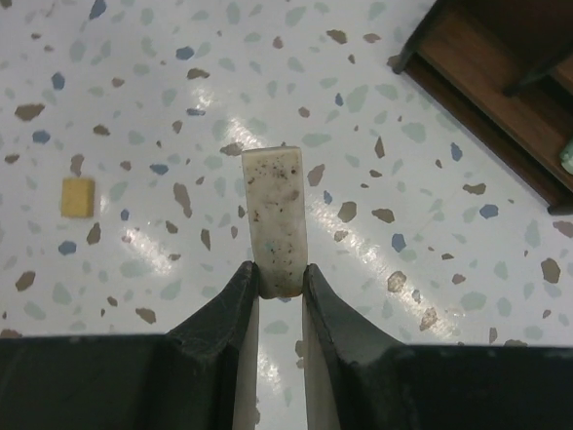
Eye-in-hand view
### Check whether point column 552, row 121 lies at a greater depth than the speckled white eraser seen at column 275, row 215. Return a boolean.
True

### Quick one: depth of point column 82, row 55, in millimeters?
The camera is 339mm from point column 82, row 55.

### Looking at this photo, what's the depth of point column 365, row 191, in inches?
Close to 12.8in.

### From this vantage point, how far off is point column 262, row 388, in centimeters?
Maybe 6.2cm.

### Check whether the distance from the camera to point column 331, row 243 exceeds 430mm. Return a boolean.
False

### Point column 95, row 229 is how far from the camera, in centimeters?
The camera is 32.6cm from point column 95, row 229.

